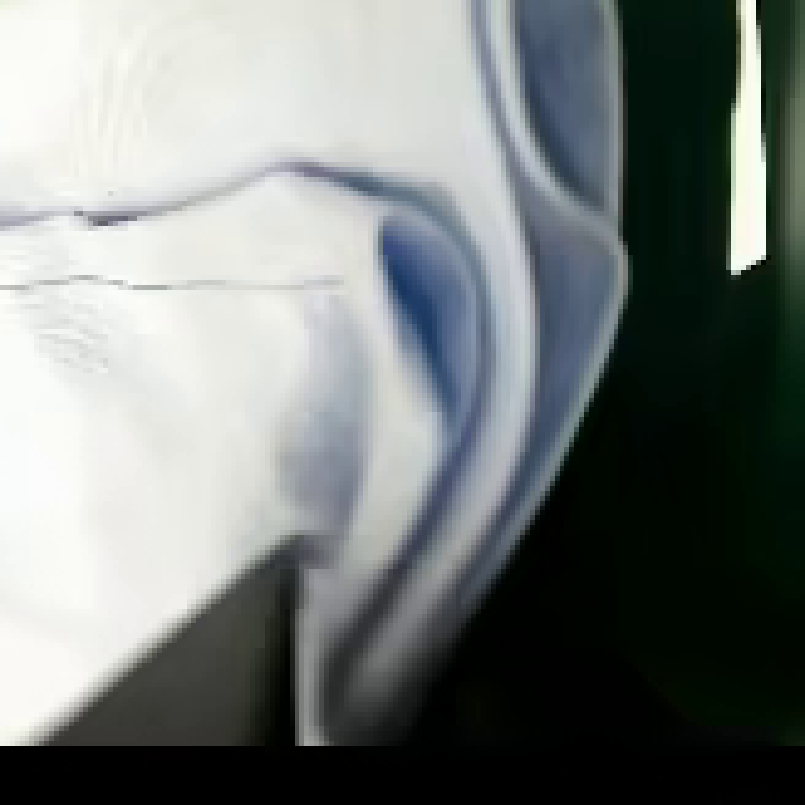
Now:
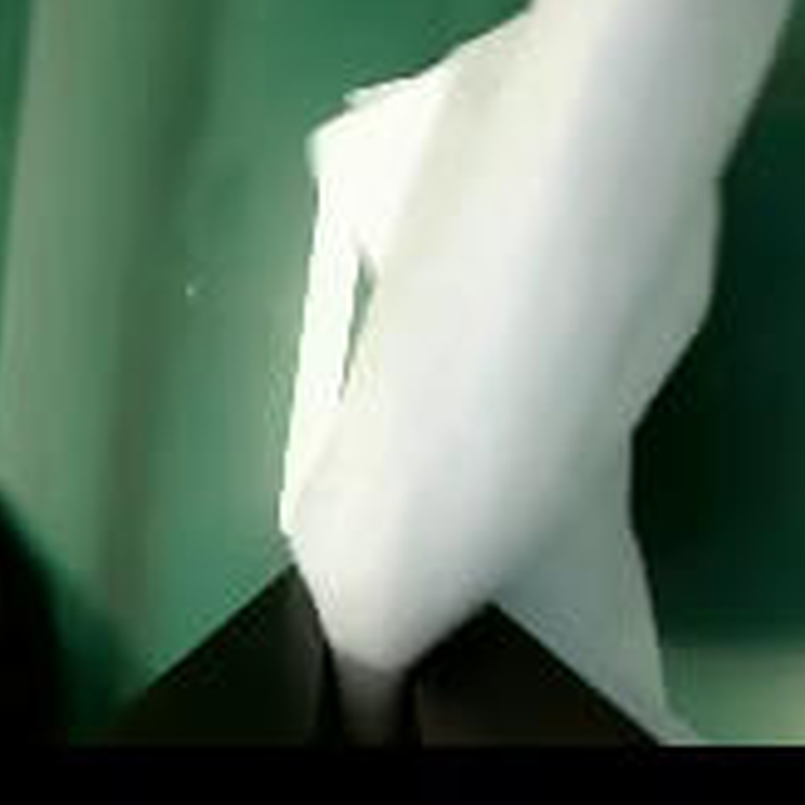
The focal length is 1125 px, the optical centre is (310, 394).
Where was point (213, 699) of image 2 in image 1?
on the gripper
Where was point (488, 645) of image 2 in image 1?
on the gripper
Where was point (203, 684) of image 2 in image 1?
on the gripper
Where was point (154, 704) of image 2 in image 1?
on the gripper
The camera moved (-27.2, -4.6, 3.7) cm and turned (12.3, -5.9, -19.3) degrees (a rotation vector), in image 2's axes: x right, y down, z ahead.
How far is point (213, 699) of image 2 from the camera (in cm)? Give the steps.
Same point in image 1: it moves with the camera, so can't triangulate
Depth by eye ~ 11.5 cm
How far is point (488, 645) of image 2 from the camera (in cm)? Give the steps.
Same point in image 1: it moves with the camera, so can't triangulate
Depth by eye ~ 12.7 cm
